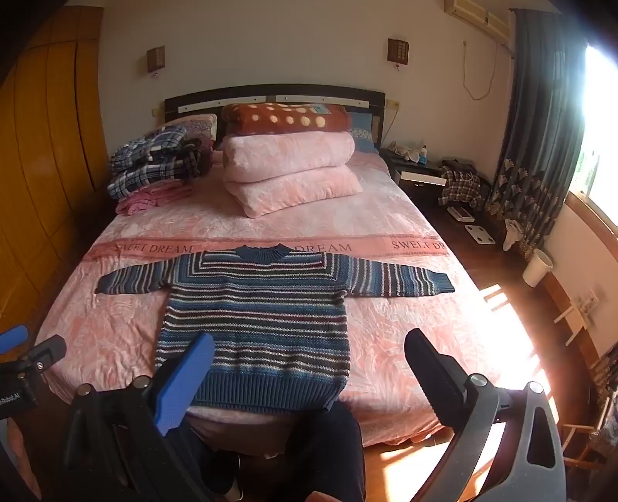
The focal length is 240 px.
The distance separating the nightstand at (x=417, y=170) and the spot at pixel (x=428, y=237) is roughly 1038mm.
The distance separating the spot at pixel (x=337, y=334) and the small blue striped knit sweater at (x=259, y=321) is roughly 203mm.
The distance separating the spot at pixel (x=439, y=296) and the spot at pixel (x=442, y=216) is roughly 1677mm.
